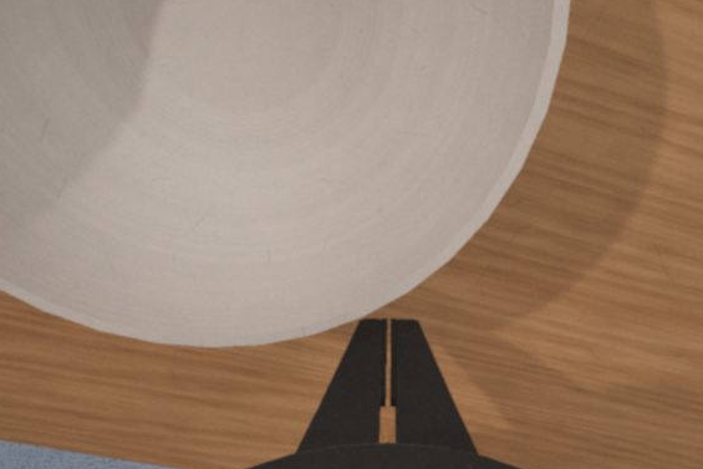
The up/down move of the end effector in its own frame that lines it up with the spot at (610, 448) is 91 millimetres down.
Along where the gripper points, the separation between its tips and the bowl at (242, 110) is 22 millimetres.
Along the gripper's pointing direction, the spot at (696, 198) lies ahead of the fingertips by 31 millimetres.
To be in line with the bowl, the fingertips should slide 43 millimetres to the left.
